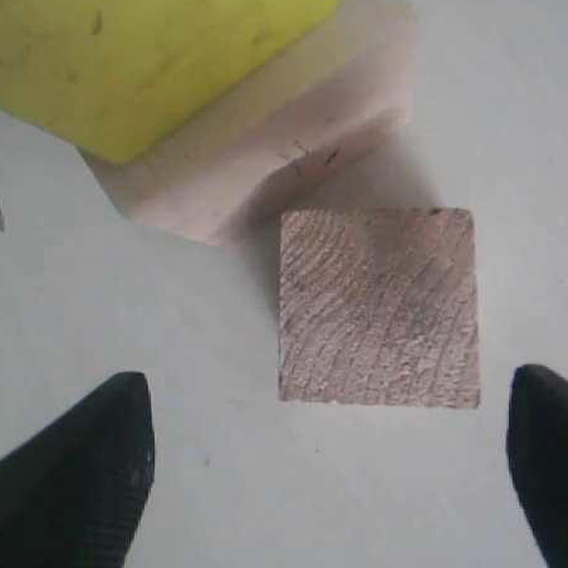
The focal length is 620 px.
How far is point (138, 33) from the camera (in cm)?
9.8
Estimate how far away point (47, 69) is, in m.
0.093
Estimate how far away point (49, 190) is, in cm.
22.4
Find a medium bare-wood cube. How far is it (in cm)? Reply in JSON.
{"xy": [380, 329], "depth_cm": 15.3}
